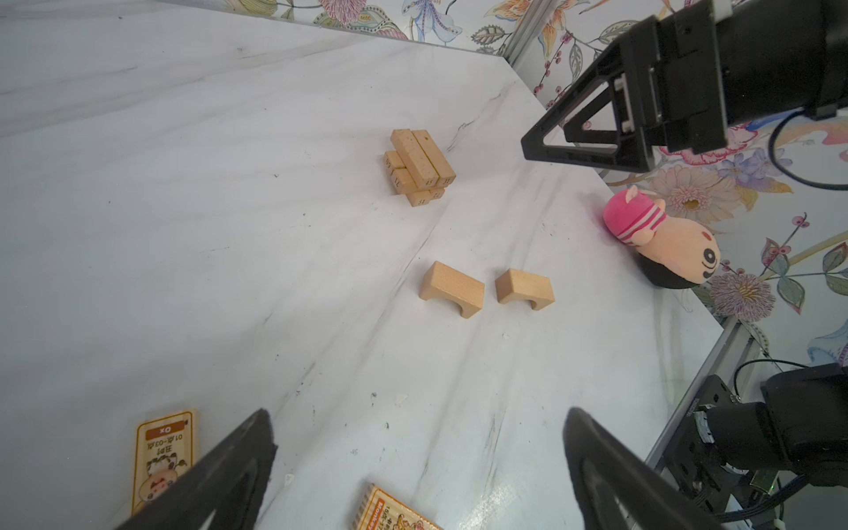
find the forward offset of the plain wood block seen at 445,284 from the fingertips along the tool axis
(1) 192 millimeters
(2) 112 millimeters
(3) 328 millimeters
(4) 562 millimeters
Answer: 1
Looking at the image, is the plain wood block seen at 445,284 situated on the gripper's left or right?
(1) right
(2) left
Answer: 1
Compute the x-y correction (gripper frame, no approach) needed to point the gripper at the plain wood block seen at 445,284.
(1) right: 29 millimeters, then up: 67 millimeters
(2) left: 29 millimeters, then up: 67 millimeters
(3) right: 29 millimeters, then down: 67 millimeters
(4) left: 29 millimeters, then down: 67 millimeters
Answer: 3
